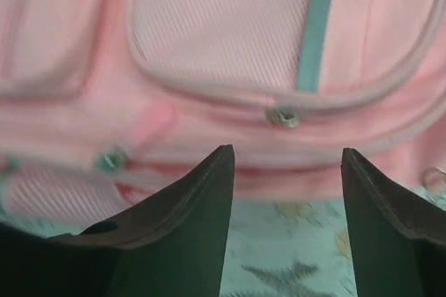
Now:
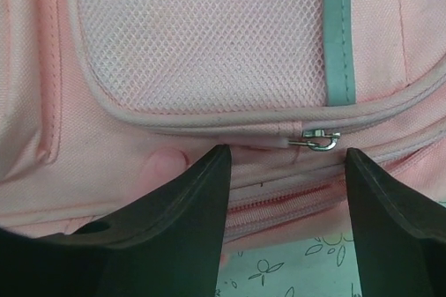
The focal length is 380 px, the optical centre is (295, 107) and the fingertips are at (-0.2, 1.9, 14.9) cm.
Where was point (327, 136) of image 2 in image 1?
[292, 114]
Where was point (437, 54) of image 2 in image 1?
[388, 66]
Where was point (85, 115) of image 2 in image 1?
[120, 64]
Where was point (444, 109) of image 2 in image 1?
[395, 121]
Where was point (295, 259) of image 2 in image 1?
[255, 221]
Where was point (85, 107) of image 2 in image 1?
[122, 58]
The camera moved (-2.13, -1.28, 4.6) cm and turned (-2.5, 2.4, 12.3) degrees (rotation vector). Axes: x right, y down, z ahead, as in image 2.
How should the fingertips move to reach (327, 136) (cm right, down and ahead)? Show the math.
In image 1: (292, 114)
Lens distortion: small
Corrected for the turn = (292, 114) rotated by (2.5, -2.4, -12.3) degrees = (276, 100)
Shift in x = 276 - 327 = -51 px
Pixels from centre = 276 - 295 = -19 px
Depth = (focal length * move right - pixels from centre * move ahead) / shift = (380 * (-2.13) - (-19) * 4.6) / (-51) = (-809.4 - (-87.4)) / (-51) = -722 / (-51) = 14.2 cm
Right of the camera = (x - centre x) * depth / focal length = (327 - 295) * 14.2 / 380 = 1.2 cm
Down from the camera = (y - centre y) * depth / focal length = (136 - 107) * 14.2 / 380 = 1.1 cm
Offset = (right, down, depth) - fingertips = (1.2, 1.1, 14.2) - (-0.2, 1.9, 14.9) = (1.4, -0.8, -0.7) cm
Is that point where the fingertips would close? maybe
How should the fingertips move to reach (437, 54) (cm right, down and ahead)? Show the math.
In image 1: (388, 66)
Lens distortion: small
Corrected for the turn = (388, 66) rotated by (2.5, -2.4, -12.3) degrees = (359, 33)
Shift in x = 359 - 437 = -78 px
Pixels from centre = 359 - 295 = 64 px
Depth = (focal length * move right - pixels from centre * move ahead) / shift = (380 * (-2.13) - 64 * 4.6) / (-78) = (-809.4 - 294.4) / (-78) = -1103.8 / (-78) = 14.2 cm
Right of the camera = (x - centre x) * depth / focal length = (437 - 295) * 14.2 / 380 = 5.3 cm
Down from the camera = (y - centre y) * depth / focal length = (54 - 107) * 14.2 / 380 = -2.0 cm
Offset = (right, down, depth) - fingertips = (5.3, -2.0, 14.2) - (-0.2, 1.9, 14.9) = (5.5, -3.9, -0.7) cm
Is that point where the fingertips would close? no
